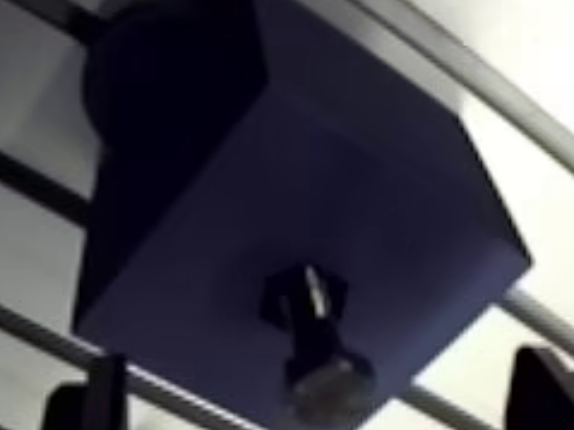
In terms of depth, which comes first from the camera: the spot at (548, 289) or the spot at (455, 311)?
The spot at (455, 311)
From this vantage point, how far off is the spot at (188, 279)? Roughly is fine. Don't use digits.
Nineteen centimetres
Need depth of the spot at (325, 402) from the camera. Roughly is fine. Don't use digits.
Seventeen centimetres
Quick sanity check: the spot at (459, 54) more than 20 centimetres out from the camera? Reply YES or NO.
YES
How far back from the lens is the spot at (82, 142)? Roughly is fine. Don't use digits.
Twenty-five centimetres
